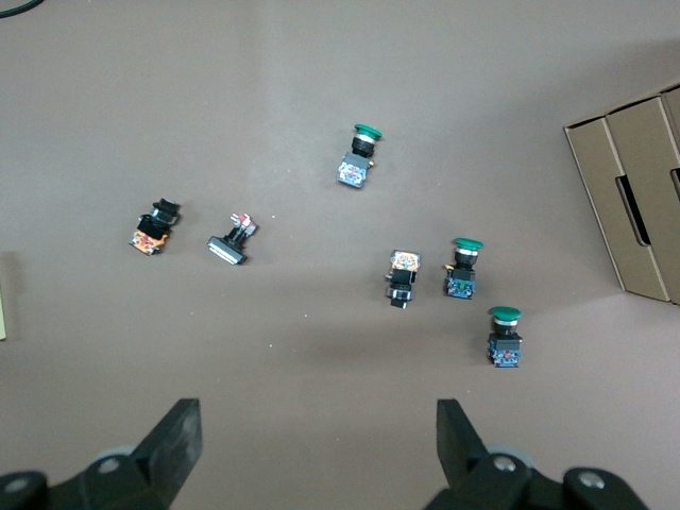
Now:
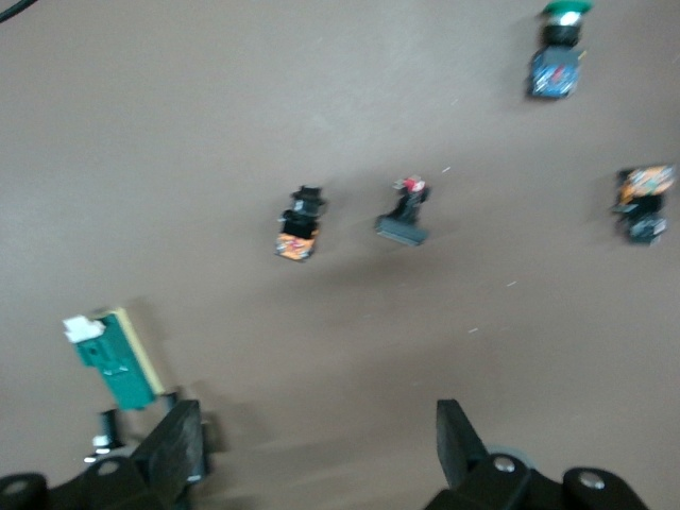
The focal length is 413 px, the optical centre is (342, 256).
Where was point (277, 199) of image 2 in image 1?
[145, 204]
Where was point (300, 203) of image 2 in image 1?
[156, 211]
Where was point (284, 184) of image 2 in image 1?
[154, 195]
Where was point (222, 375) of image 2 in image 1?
[61, 335]
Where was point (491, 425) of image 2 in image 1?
[270, 431]
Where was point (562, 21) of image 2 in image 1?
[362, 138]
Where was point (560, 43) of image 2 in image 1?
[358, 151]
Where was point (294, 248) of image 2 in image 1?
[144, 243]
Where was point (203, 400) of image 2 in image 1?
[38, 353]
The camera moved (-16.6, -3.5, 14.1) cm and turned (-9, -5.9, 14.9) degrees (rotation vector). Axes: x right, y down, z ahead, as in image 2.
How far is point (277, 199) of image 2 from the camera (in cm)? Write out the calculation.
Match in image 1: (145, 204)
Lens distortion: small
Corrected for the turn = (145, 204) rotated by (9, 5.9, -14.9) degrees = (176, 187)
Disparity in x = 176 - 277 = -101 px
Pixels from centre = 176 - 342 = -166 px
Depth = (focal length * move right - pixels from centre * move ahead) / disparity = (413 * (-16.6) - (-166) * 14.1) / (-101) = (-6855.8 - (-2340.6)) / (-101) = -4515.2 / (-101) = 44.7 cm
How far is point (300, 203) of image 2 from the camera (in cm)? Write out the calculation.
Match in image 1: (156, 211)
Lens distortion: small
Corrected for the turn = (156, 211) rotated by (9, 5.9, -14.9) degrees = (188, 191)
Disparity in x = 188 - 300 = -112 px
Pixels from centre = 188 - 342 = -154 px
Depth = (focal length * move right - pixels from centre * move ahead) / disparity = (413 * (-16.6) - (-154) * 14.1) / (-112) = (-6855.8 - (-2171.4)) / (-112) = -4684.4 / (-112) = 41.8 cm
